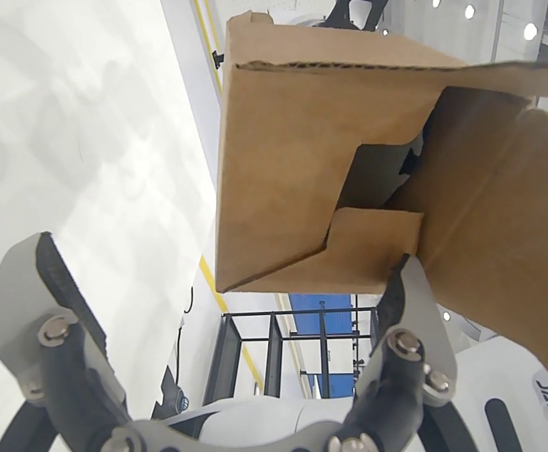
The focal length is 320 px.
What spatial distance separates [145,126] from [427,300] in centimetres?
42.8

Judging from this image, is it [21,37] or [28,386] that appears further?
[21,37]

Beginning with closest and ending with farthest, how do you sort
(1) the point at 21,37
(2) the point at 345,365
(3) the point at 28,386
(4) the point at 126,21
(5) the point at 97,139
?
(3) the point at 28,386 < (1) the point at 21,37 < (5) the point at 97,139 < (4) the point at 126,21 < (2) the point at 345,365

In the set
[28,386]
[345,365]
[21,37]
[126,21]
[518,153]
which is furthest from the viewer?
[345,365]

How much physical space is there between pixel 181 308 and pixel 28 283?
0.445 meters

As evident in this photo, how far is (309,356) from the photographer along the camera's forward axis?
421.5cm

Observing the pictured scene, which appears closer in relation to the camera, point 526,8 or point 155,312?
point 155,312

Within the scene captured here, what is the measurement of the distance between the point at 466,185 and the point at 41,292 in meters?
0.127

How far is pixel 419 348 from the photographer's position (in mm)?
84

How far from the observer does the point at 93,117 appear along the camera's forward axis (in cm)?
31.4

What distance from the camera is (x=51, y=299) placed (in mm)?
73

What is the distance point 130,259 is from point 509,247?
36.3cm

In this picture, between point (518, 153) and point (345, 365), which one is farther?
point (345, 365)

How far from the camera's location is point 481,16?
4.557 metres

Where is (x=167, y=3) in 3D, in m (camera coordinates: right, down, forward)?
(-0.726, -1.531, 2.111)

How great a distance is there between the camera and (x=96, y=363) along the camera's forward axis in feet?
0.224

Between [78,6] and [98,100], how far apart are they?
93 millimetres

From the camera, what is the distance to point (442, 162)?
0.367 ft

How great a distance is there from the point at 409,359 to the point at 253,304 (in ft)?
10.437

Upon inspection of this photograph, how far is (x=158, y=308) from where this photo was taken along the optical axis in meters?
0.420

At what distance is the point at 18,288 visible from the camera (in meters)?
0.072

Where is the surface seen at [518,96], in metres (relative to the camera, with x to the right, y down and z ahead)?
(0.063, -0.033, 0.086)

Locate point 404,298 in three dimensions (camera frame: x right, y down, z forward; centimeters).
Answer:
(4.1, 2.3, 10.3)
